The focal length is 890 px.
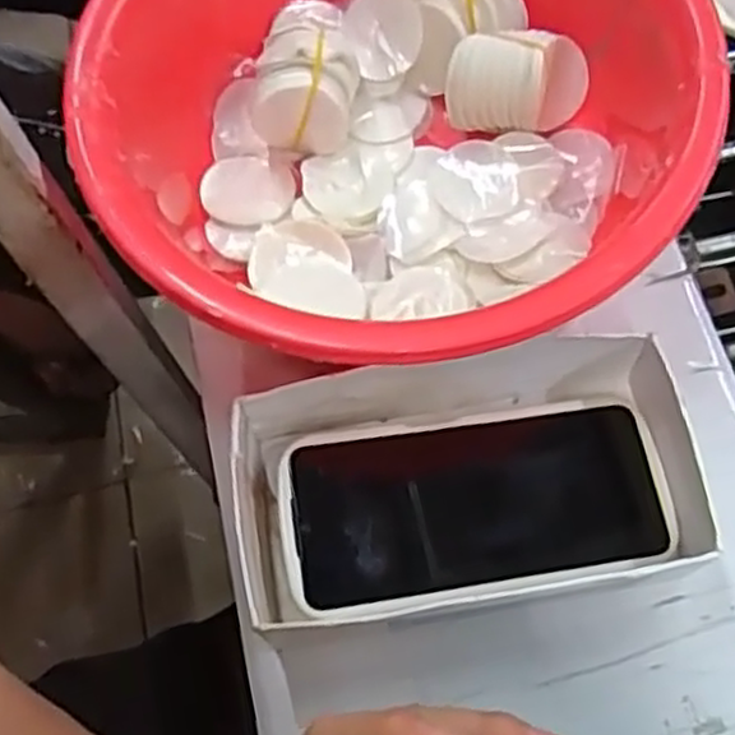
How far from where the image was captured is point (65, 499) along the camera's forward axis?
1262mm

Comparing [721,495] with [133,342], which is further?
[133,342]

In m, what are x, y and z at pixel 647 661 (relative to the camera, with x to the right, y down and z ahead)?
(0.121, 0.127, 0.380)

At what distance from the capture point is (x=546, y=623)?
1.273 feet

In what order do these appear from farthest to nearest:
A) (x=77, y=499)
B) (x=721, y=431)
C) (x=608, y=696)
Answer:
(x=77, y=499)
(x=721, y=431)
(x=608, y=696)

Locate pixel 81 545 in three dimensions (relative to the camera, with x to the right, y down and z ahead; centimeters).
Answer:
(-38.7, 24.1, 125.0)

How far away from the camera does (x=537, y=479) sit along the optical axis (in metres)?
0.390

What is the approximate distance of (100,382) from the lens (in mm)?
1026

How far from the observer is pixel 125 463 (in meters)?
1.295

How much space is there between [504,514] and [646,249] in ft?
0.417

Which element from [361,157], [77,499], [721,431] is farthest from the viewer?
[77,499]

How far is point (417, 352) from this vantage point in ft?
1.105

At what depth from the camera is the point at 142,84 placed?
45.5cm

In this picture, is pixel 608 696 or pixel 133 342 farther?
pixel 133 342

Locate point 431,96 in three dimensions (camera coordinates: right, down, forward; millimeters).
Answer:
(36, -151, 491)

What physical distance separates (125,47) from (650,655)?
0.372 m

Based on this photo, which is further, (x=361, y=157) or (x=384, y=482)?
(x=361, y=157)

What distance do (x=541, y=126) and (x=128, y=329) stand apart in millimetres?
253

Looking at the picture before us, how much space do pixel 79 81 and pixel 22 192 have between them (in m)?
0.059

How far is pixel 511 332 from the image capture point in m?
0.333

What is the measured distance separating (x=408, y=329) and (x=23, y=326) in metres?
0.741

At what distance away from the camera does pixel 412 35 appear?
1.556 feet

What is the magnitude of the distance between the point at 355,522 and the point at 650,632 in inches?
5.41
